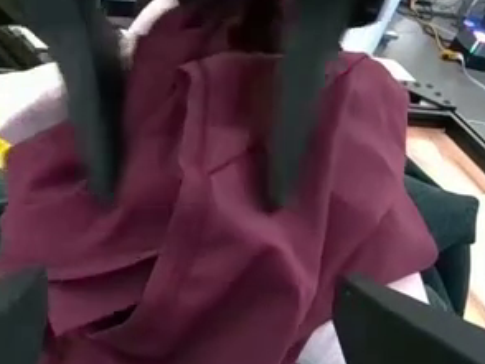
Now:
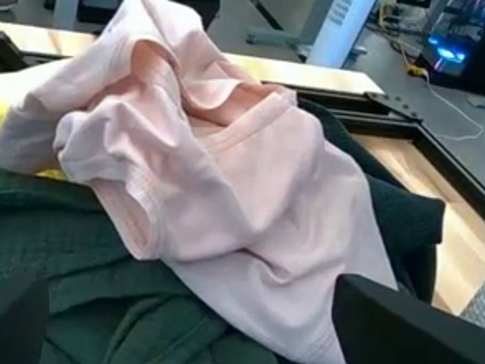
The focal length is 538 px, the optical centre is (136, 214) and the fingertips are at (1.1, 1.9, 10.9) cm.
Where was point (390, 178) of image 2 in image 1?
[418, 173]
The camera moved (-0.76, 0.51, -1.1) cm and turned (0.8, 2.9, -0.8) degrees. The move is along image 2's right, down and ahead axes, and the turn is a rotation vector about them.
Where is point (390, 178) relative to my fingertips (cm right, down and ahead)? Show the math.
In image 1: (418, 173)
Lens distortion: small
With the camera's turn undone = (418, 173) rotated by (-0.8, -2.9, 0.8) degrees = (384, 185)
Shift in y = 185 − 178 = 7 px, too small to triangulate
Estimated depth ≈ 32.7 cm
Right of the camera = (x − centre x) × depth ÷ focal length = (390 − 136) × 32.7 ÷ 538 = 15.4 cm
Down from the camera = (y − centre y) × depth ÷ focal length = (178 − 214) × 32.7 ÷ 538 = -2.2 cm
Offset = (right, down, depth) − fingertips = (15.4, -2.2, 32.7) − (1.1, 1.9, 10.9) = (14.3, -4.1, 21.8) cm
Between the fingers? no
